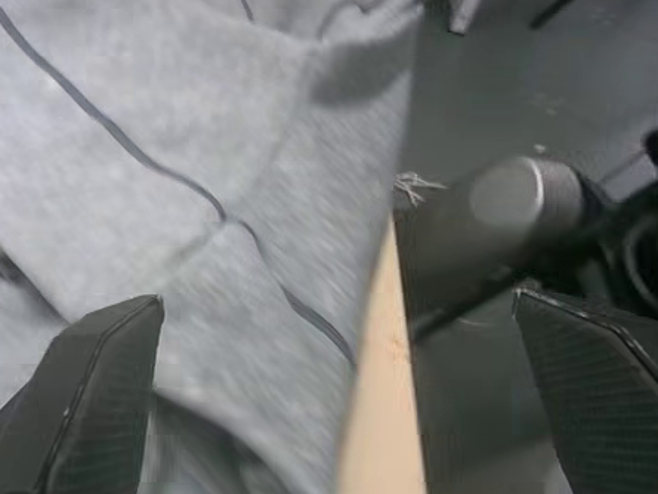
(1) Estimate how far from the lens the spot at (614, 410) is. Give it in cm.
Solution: That's 7.9cm.
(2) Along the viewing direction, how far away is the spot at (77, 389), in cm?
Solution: That's 6.6cm.
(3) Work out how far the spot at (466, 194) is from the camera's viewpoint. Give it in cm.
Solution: 49.5cm from the camera.
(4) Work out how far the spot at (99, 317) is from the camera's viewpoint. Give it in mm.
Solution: Roughly 85mm from the viewpoint.
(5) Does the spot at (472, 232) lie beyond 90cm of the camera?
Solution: No
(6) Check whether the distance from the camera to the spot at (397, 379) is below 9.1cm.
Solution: No
